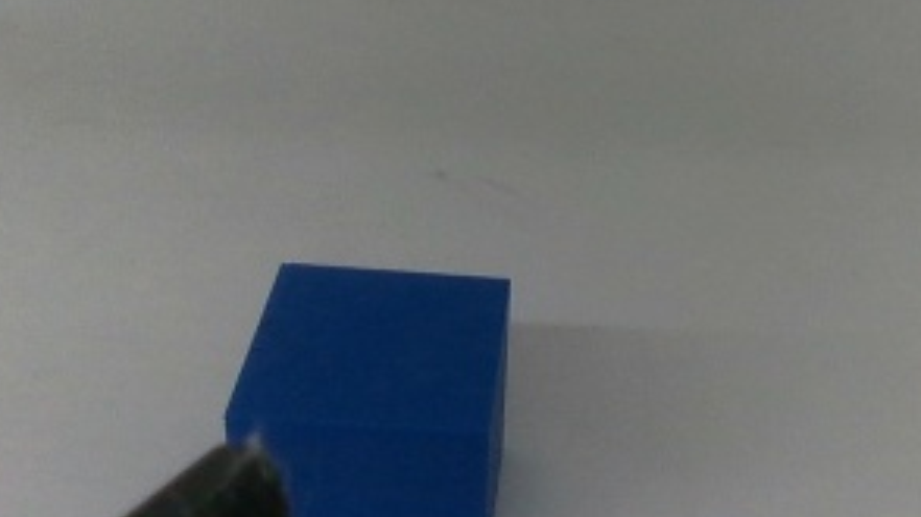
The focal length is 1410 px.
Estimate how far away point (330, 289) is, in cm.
30.3
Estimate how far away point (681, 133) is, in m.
0.487
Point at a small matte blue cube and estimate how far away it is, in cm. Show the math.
Position in the image: (364, 396)
Opposite edges: (226, 427), (501, 445)
Span in the image = sqrt((501 - 226)^2 + (445 - 427)^2) = 276 px
Actual span: about 5.2 cm
Distance from the camera = focal length * actual span / span in the image = 1410 * 5.2 / 276 = 26.6 cm
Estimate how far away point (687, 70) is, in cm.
53.0
